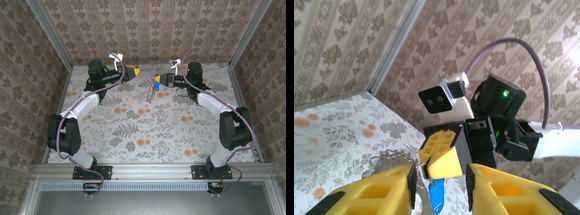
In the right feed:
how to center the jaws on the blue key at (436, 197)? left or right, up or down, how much 0.4 centimetres left, 10.1 centimetres down
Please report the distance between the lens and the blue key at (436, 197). 19.2 centimetres
